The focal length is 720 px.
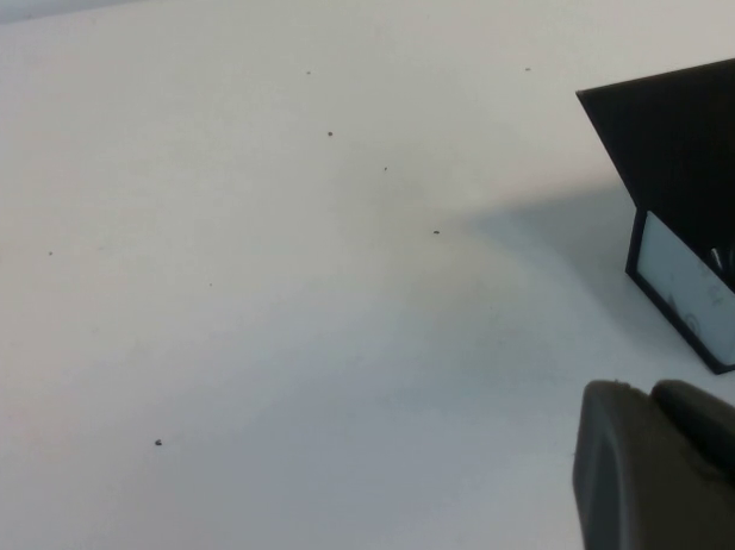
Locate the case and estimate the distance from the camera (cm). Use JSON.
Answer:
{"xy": [687, 155], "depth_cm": 30.1}

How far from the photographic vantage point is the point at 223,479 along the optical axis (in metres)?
0.251

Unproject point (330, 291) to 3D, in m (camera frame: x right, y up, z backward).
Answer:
(-0.016, -0.007, -0.321)

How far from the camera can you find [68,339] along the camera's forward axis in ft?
1.016

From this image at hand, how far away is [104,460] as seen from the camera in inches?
10.27

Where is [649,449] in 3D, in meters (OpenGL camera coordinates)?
(0.034, -0.021, -0.089)

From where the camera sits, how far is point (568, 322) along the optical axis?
29.6 cm

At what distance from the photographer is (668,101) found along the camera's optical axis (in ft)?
1.050

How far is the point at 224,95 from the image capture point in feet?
1.547

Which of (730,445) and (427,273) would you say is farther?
(427,273)

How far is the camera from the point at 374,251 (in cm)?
34.0

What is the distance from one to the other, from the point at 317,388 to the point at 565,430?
0.304ft

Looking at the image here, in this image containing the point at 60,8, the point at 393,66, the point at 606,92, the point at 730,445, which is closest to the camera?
the point at 730,445

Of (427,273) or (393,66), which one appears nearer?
(427,273)

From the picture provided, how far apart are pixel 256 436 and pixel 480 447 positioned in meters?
0.081

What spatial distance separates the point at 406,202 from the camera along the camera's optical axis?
1.205 feet

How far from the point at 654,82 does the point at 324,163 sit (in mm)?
170

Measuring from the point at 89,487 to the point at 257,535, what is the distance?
65 mm
